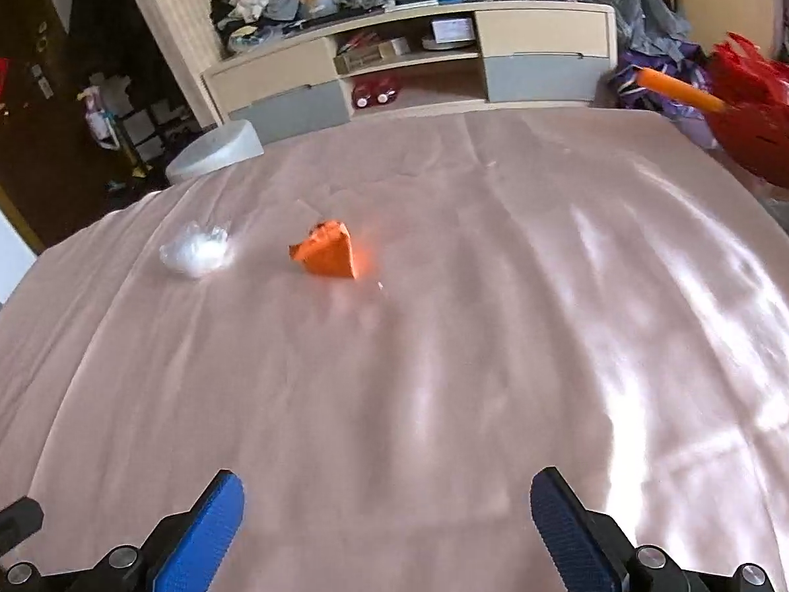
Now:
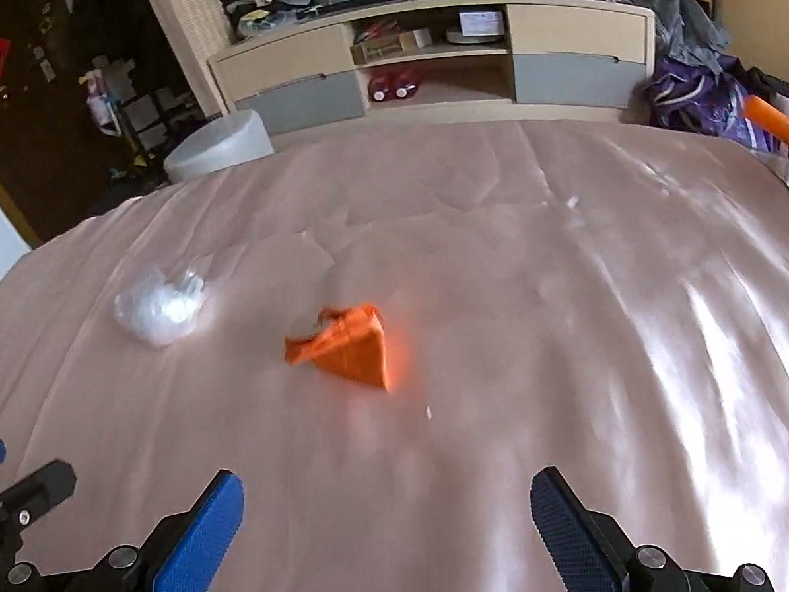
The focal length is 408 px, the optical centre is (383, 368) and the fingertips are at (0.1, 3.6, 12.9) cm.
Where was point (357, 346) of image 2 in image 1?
[334, 246]
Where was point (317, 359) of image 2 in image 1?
[309, 258]
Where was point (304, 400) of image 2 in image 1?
[298, 289]
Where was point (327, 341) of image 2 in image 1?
[314, 240]
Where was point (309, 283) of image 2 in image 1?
[303, 228]
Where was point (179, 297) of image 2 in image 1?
[212, 241]
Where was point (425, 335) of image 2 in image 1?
[380, 247]
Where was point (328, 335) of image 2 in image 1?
[315, 236]
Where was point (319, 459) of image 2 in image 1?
[309, 319]
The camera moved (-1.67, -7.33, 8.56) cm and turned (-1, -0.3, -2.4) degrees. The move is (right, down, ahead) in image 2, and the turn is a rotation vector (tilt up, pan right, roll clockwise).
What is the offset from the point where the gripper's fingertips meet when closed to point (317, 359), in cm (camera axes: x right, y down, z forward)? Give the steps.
Same point in image 1: (309, 258)
Lens distortion: small
Corrected for the turn = (309, 258) rotated by (1, 0.3, 2.4) degrees = (316, 247)
Disparity in y = 247 − 359 = -112 px
Pixels from centre = 247 − 368 = -121 px
Depth = (focal length × move down − pixels from centre × move ahead) ÷ disparity = (408 × (-7.33) − (-121) × 8.56) ÷ (-112) = (-2990.64 − (-1035.76)) ÷ (-112) = -1954.88 ÷ (-112) = 17.5 cm
Right of the camera = (x − centre x) × depth ÷ focal length = (317 − 383) × 17.5 ÷ 408 = -2.8 cm
Down from the camera = (y − centre y) × depth ÷ focal length = (359 − 368) × 17.5 ÷ 408 = -0.4 cm
Offset = (right, down, depth) − fingertips = (-2.8, -0.4, 17.5) − (0.1, 3.6, 12.9) = (-2.9, -4.0, 4.6) cm
Between the fingers? no
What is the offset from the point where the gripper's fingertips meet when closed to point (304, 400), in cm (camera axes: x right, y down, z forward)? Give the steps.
Same point in image 1: (298, 289)
Lens distortion: small
Corrected for the turn = (298, 289) rotated by (1, 0.3, 2.4) degrees = (303, 278)
Disparity in y = 278 − 400 = -122 px
Pixels from centre = 278 − 368 = -90 px
Depth = (focal length × move down − pixels from centre × move ahead) ÷ disparity = (408 × (-7.33) − (-90) × 8.56) ÷ (-122) = (-2990.64 − (-770.4)) ÷ (-122) = -2220.24 ÷ (-122) = 18.2 cm
Right of the camera = (x − centre x) × depth ÷ focal length = (304 − 383) × 18.2 ÷ 408 = -3.5 cm
Down from the camera = (y − centre y) × depth ÷ focal length = (400 − 368) × 18.2 ÷ 408 = 1.4 cm
Offset = (right, down, depth) − fingertips = (-3.5, 1.4, 18.2) − (0.1, 3.6, 12.9) = (-3.6, -2.2, 5.3) cm
Between the fingers? no
